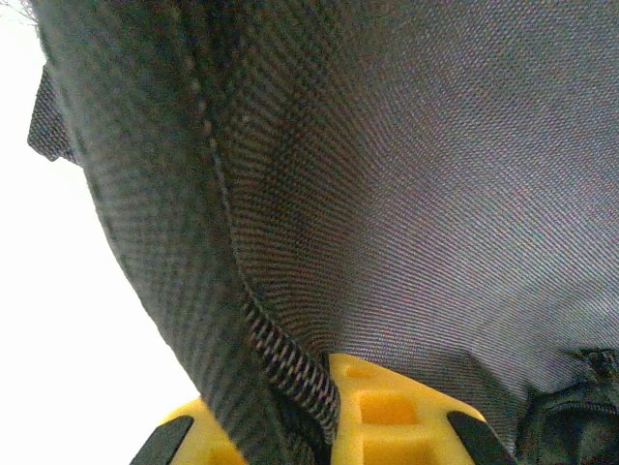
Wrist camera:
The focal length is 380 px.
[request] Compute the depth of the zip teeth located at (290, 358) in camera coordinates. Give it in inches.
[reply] 2.4 in.
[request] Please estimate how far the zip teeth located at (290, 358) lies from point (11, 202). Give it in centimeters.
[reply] 12.7 cm.
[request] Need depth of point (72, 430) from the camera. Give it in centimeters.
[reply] 16.9 cm.
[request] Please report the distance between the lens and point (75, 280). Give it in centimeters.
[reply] 14.7 cm.
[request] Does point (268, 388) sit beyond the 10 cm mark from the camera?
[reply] No.
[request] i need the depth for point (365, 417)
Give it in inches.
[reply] 2.8 in.
